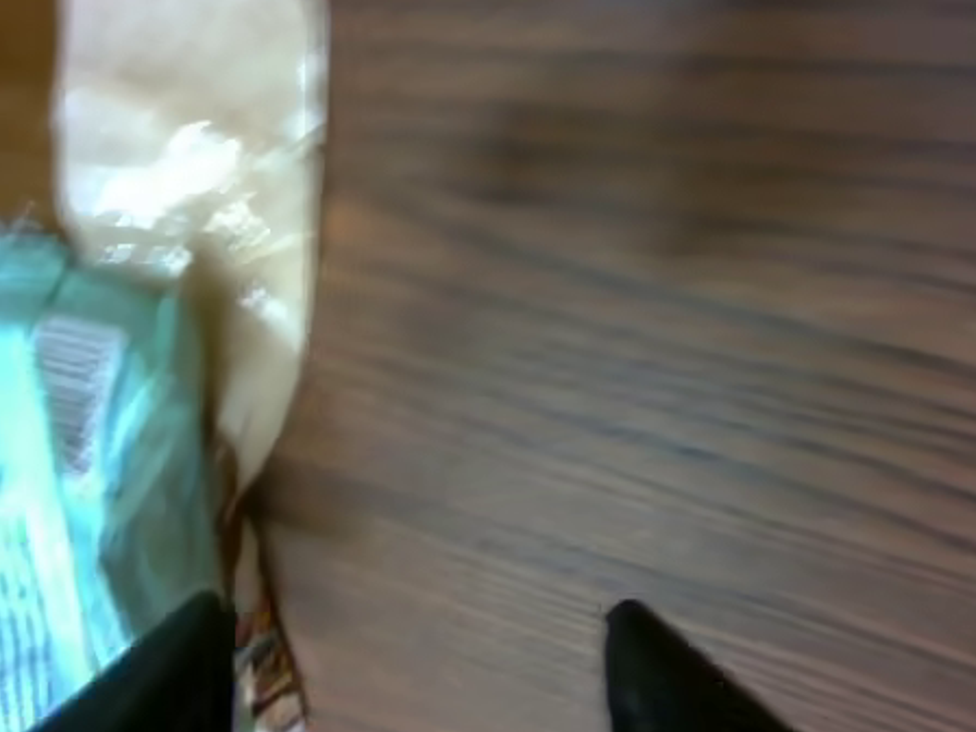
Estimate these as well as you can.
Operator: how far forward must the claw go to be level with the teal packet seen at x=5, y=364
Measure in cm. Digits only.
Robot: 3.4
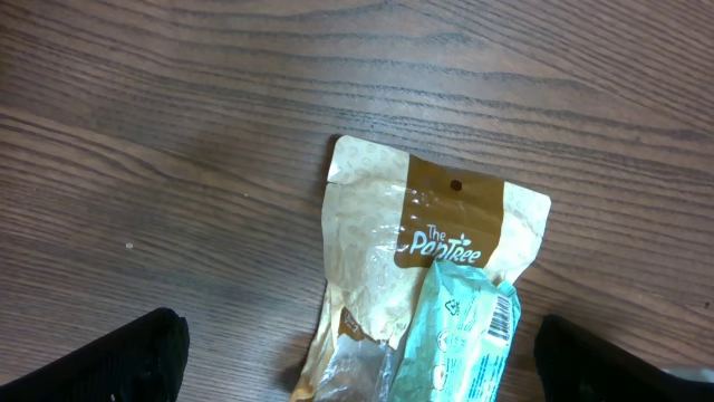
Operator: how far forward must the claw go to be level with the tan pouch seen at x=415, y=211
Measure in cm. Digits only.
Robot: 10.8
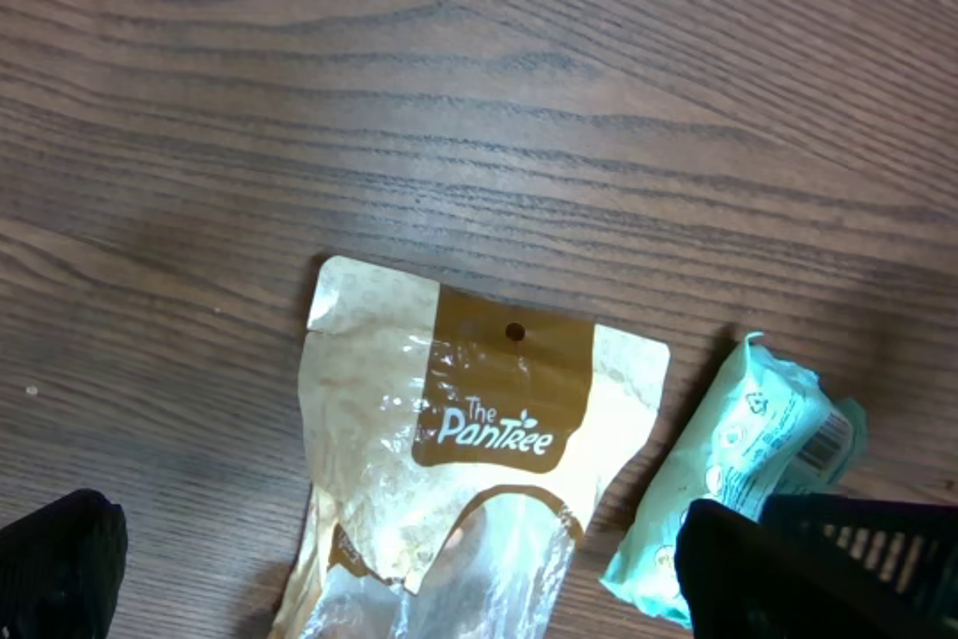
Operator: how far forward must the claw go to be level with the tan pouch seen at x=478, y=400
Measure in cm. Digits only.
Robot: 10.3
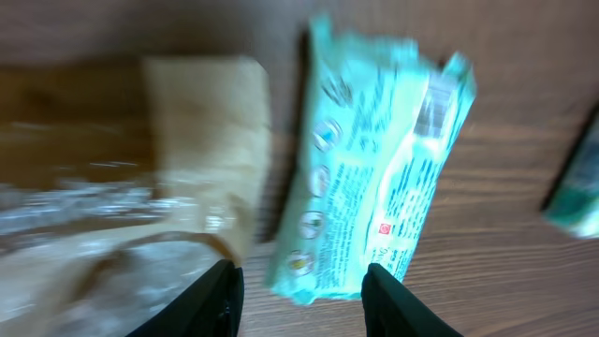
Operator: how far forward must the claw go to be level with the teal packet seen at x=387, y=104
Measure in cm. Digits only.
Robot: 4.7
